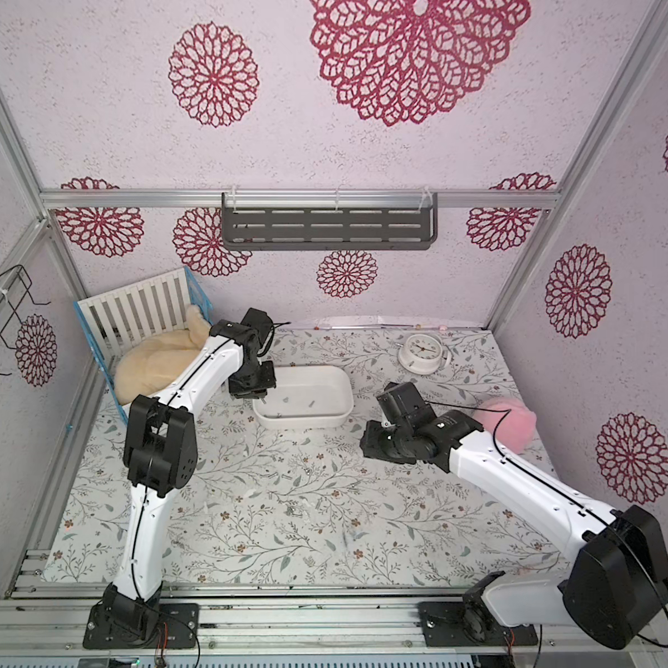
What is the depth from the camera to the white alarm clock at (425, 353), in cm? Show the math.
Actual size ≈ 14.6 cm
Edge pixels: (398, 353), (452, 353)
Size in the image = 452 - 398 = 54 px
Focal length ≈ 410 px
Distance from the camera = focal length × actual size / size in the image = 410 × 14.6 / 54 = 110.9 cm
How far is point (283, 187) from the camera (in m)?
0.954
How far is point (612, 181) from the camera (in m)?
0.839
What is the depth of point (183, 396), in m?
0.604
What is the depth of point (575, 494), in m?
0.470
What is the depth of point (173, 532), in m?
0.864
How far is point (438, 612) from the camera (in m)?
0.768
